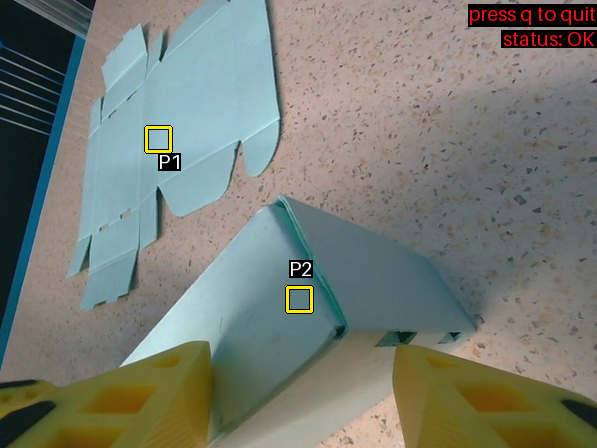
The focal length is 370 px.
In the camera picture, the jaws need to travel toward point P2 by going up.
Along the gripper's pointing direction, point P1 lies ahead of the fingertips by 28.1 centimetres.
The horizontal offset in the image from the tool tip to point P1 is 13.8 centimetres to the left.
